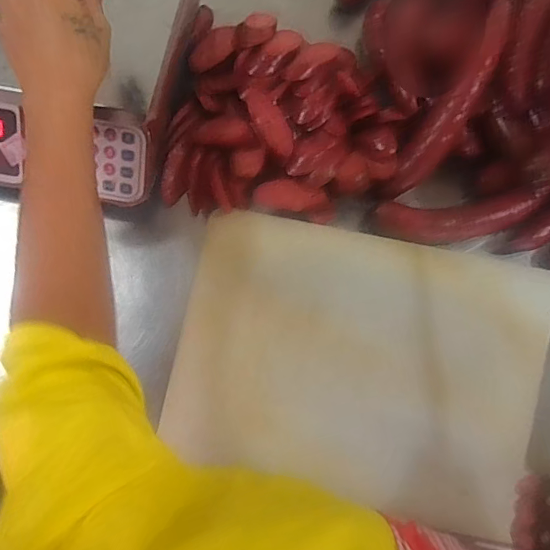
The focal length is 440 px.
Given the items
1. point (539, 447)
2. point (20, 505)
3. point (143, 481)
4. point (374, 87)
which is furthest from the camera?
point (374, 87)

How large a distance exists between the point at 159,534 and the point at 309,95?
459mm

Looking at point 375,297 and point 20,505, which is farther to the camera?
point 375,297

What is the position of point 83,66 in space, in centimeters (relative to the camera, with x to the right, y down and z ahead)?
(-13.6, -14.8, 31.4)

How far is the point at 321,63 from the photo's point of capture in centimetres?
51.4

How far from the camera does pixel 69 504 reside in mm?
194

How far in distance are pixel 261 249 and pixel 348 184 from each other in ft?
0.403

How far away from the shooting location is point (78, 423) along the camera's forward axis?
233mm

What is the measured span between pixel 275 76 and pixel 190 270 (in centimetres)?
24.0

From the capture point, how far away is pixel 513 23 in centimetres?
52.7

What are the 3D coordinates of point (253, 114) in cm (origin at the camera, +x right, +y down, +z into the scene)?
(-2.4, -17.8, 49.9)

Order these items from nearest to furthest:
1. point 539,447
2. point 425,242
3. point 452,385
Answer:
point 539,447 → point 452,385 → point 425,242

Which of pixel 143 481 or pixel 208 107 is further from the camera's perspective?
pixel 208 107

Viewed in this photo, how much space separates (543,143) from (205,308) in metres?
0.423

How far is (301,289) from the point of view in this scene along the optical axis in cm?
50.0

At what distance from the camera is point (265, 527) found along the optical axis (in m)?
0.247

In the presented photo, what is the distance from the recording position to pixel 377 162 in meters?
0.519

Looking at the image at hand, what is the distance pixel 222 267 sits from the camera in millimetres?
486

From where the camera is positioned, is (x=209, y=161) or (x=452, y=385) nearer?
(x=452, y=385)

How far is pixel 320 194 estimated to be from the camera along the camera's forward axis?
51.3 centimetres

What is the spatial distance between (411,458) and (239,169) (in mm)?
360

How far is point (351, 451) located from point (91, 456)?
300mm

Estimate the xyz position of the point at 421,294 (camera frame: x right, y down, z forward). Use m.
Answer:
(0.164, 0.022, 0.502)
